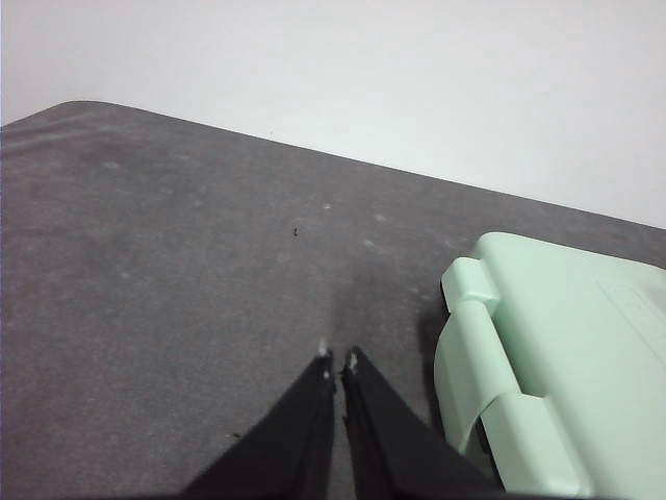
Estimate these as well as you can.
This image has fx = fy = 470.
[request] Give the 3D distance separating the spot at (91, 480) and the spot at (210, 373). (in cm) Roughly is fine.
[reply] 8 cm
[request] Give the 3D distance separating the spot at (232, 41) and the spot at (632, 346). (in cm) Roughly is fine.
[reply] 59 cm
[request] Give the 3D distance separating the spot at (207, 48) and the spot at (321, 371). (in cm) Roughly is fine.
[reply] 64 cm
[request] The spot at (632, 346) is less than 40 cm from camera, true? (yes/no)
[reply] Yes
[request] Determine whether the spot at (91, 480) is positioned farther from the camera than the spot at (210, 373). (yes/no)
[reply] No
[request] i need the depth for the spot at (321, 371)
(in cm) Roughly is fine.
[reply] 10 cm
